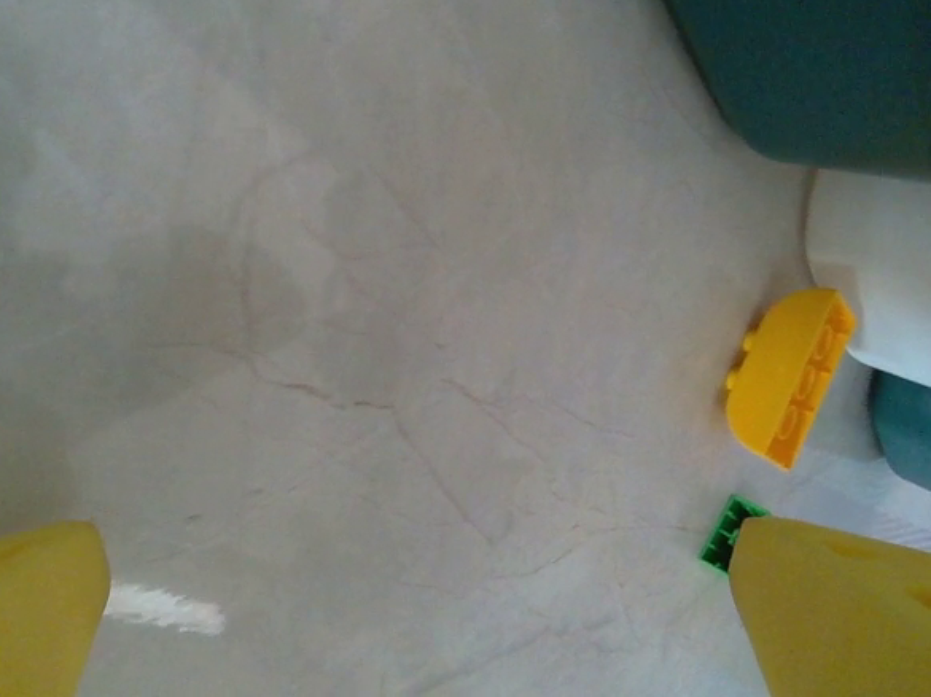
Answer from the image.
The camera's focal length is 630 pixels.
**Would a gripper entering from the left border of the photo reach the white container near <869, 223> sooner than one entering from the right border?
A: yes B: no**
B

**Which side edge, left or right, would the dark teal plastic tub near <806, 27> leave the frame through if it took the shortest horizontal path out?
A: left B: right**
B

